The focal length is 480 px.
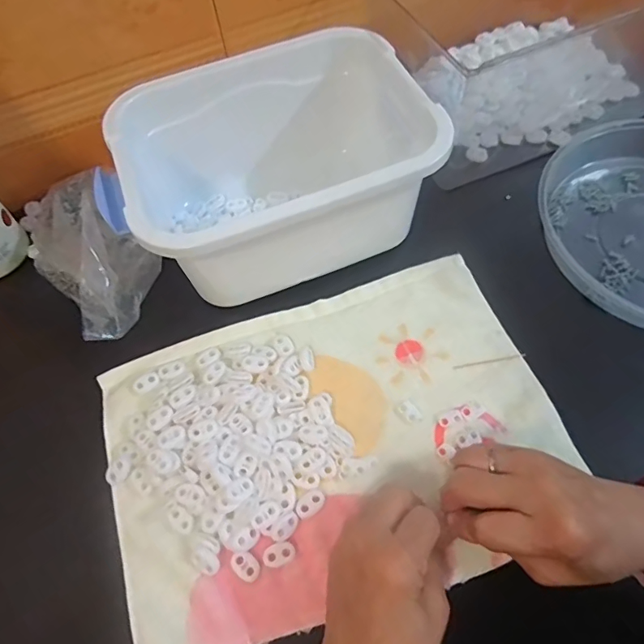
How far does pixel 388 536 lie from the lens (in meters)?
0.275

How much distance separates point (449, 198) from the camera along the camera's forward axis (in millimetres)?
480

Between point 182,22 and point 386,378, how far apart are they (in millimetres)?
382

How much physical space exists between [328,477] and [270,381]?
8.8 cm

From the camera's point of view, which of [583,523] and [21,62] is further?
[21,62]

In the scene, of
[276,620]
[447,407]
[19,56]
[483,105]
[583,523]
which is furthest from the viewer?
[483,105]

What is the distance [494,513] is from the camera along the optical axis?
284 millimetres

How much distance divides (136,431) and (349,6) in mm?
467

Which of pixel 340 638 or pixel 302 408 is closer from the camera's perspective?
pixel 340 638

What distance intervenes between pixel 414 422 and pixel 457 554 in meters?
0.095

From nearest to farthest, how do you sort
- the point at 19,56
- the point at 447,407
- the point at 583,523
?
the point at 583,523
the point at 447,407
the point at 19,56

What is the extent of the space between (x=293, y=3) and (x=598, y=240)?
1.238 ft

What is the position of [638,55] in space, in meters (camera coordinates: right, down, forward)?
(0.355, -0.299, 0.539)

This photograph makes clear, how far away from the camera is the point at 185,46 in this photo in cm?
47.2

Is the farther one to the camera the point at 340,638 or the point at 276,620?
the point at 276,620

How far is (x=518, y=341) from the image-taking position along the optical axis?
456 millimetres

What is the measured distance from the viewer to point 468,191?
484mm

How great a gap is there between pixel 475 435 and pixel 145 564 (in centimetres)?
25.5

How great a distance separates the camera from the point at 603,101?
1.767 ft

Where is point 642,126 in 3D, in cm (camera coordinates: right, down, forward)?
(31.9, -19.4, 47.8)

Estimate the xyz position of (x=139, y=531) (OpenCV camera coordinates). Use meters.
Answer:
(-0.132, 0.152, 0.347)

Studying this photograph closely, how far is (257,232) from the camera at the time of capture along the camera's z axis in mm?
348

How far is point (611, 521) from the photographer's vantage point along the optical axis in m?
0.280
